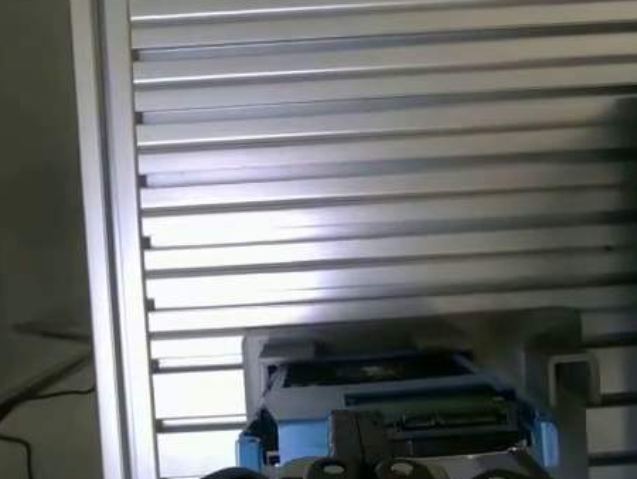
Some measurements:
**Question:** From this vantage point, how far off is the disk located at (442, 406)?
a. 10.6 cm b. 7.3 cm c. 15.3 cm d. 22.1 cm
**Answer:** d.

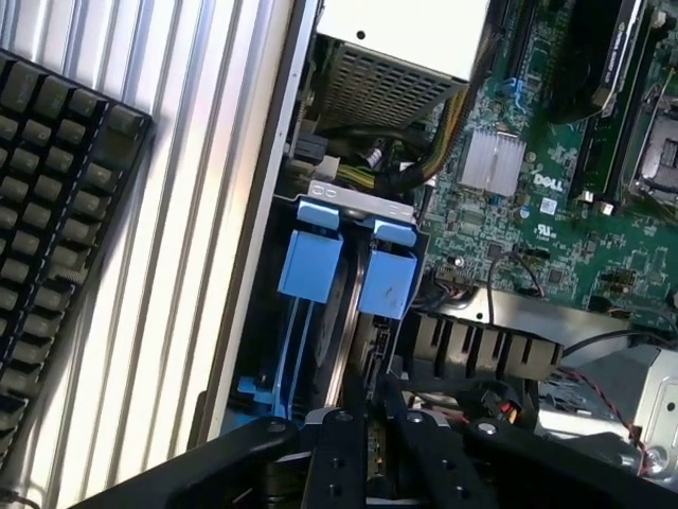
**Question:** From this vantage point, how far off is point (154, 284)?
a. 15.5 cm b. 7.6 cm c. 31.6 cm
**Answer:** c.

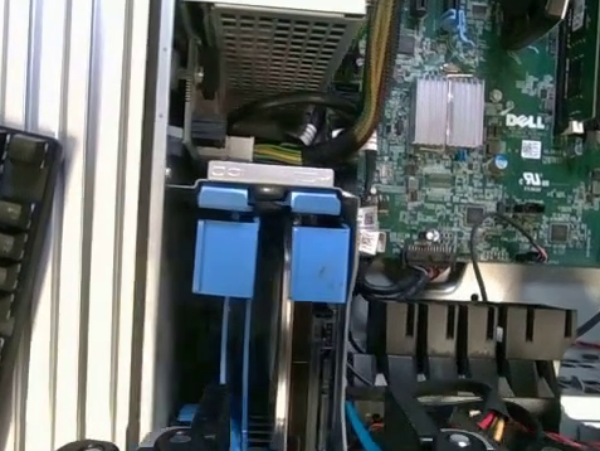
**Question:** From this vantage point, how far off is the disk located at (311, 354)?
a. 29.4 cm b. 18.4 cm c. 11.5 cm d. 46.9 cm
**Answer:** b.

